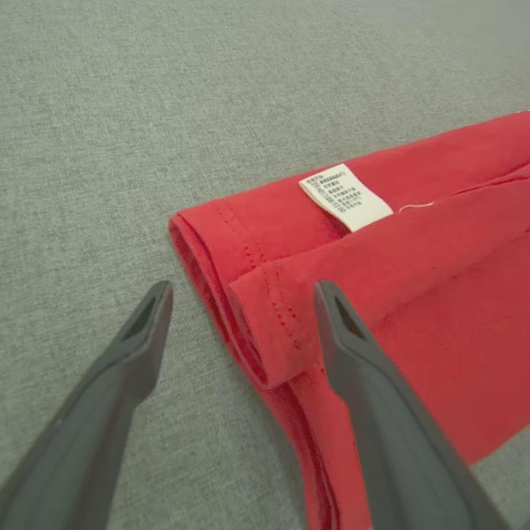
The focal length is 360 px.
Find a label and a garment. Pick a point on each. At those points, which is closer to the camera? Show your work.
Label: pixel (333, 186), depth ≈ 13.9 cm
Garment: pixel (525, 266), depth ≈ 16.2 cm
Depths: 13.9 < 16.2
Closer to the camera: label
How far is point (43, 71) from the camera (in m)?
0.158
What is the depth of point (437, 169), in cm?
16.8
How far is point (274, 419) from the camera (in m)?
0.114
